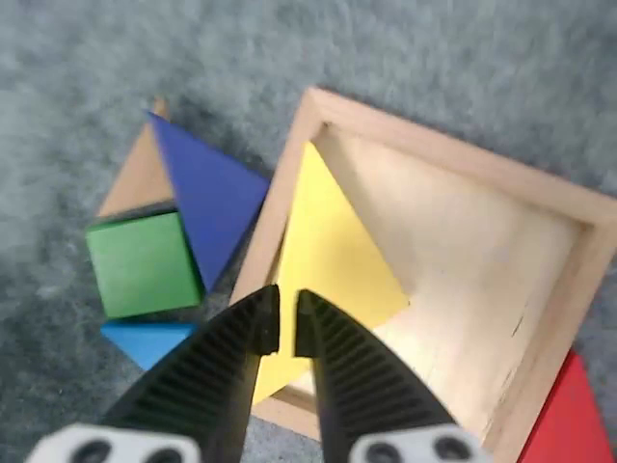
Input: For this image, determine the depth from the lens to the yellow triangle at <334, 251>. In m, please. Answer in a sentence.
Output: In this image, the depth of the yellow triangle at <334, 251> is roughly 0.160 m.
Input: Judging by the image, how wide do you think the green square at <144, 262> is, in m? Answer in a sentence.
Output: The real width of the green square at <144, 262> is roughly 0.038 m.
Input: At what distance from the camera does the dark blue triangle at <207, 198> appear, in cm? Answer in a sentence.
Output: The camera is separated from the dark blue triangle at <207, 198> by 16.1 cm.
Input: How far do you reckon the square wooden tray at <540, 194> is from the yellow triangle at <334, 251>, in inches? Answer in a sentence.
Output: The square wooden tray at <540, 194> and the yellow triangle at <334, 251> are 2.9 in apart.
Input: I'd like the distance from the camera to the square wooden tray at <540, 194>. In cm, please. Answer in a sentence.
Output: The distance between the lens and the square wooden tray at <540, 194> is 15.1 cm.
